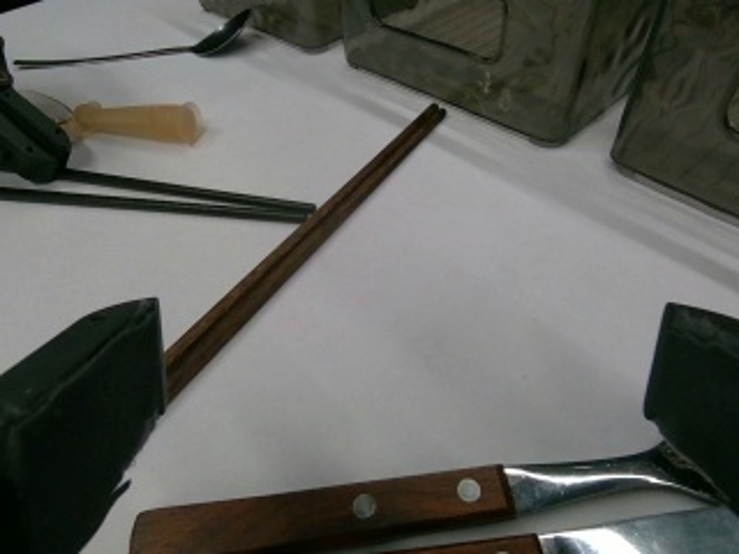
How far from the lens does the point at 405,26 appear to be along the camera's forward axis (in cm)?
26.0

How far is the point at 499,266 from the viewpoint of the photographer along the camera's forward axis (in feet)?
0.62

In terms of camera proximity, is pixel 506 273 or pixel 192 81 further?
pixel 192 81

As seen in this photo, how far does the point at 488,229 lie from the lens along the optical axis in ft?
0.66

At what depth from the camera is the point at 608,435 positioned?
14.3cm

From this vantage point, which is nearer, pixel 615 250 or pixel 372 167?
pixel 615 250

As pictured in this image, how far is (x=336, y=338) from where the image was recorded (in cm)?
17.4

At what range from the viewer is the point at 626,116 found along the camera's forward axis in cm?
20.1

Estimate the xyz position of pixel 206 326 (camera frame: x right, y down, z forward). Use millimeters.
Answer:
(-58, 18, 176)

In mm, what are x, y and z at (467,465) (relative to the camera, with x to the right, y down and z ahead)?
(27, 53, 141)

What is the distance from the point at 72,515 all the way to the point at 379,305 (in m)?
0.13

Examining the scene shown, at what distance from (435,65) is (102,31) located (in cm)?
29.6

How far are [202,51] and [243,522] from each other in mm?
313

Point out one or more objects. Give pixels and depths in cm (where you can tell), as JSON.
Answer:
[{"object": "wooden-handled fork", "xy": [326, 513], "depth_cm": 12.7}, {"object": "knife", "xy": [626, 538]}]

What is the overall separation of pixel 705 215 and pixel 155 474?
0.702 feet

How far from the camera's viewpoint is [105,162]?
0.26 m

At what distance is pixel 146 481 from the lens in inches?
5.75

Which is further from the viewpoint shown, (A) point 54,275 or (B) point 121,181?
(B) point 121,181
